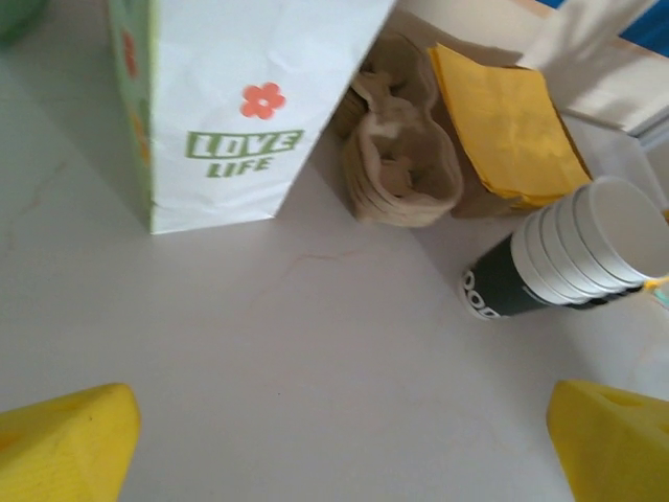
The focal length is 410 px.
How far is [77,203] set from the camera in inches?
12.81

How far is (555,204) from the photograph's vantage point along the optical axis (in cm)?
33.1

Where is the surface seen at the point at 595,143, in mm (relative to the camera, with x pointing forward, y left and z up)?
(714, -456, 187)

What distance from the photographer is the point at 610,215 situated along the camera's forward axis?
1.077ft

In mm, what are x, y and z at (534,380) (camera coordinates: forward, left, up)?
(437, -214, -139)

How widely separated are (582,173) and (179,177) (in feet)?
1.658

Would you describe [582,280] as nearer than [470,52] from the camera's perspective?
Yes

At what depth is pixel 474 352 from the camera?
0.419 metres

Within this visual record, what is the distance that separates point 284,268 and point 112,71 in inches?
9.81

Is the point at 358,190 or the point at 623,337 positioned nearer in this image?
the point at 358,190

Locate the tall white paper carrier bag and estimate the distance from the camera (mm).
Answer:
(209, 63), 196 mm

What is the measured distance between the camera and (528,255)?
34.5 cm

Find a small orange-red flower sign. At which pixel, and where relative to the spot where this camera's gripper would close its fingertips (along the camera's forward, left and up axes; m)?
[262, 99], offset (0.138, 0.042, 0.120)

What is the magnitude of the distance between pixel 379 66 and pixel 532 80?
0.857ft

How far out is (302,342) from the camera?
0.353m

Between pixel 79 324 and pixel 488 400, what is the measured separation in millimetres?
365

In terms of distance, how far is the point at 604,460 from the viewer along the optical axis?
76 mm

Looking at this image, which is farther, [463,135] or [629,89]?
[629,89]

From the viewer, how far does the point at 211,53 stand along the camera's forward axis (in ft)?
0.626
